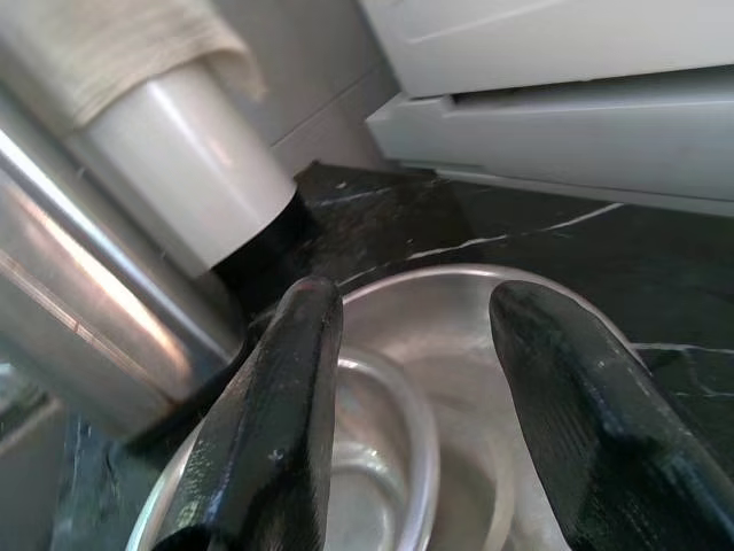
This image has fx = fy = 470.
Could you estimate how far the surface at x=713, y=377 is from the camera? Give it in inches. 6.2 in
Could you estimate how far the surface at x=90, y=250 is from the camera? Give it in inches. 9.9 in
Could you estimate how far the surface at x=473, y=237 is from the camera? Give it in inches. 11.4 in
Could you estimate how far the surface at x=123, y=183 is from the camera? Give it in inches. 13.7 in
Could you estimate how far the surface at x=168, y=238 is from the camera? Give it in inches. 11.7 in
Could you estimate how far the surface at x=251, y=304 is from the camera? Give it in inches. 14.6 in
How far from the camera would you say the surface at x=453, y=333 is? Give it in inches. 8.6 in
